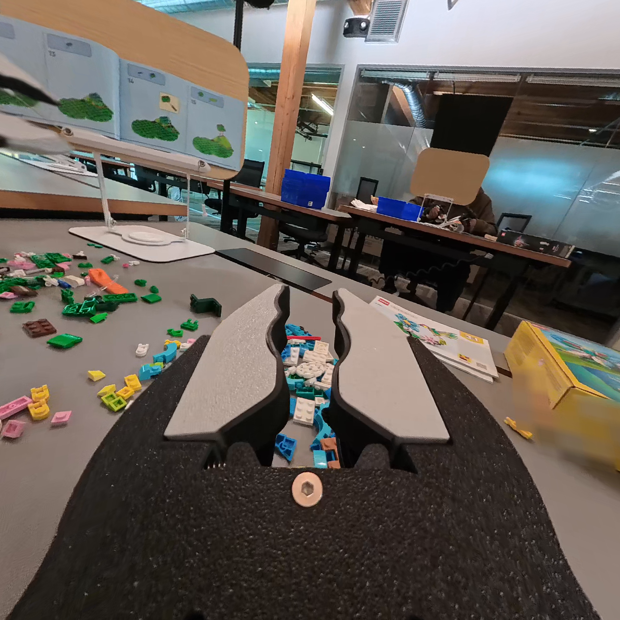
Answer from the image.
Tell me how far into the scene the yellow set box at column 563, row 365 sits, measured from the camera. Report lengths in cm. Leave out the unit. 26.6
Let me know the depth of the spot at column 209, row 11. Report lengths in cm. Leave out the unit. 391.1
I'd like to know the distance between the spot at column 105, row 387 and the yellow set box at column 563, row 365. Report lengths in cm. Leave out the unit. 41.7
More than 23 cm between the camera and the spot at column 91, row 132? Yes.
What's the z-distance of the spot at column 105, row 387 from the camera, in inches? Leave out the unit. 7.6
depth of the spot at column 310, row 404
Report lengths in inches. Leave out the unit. 8.6
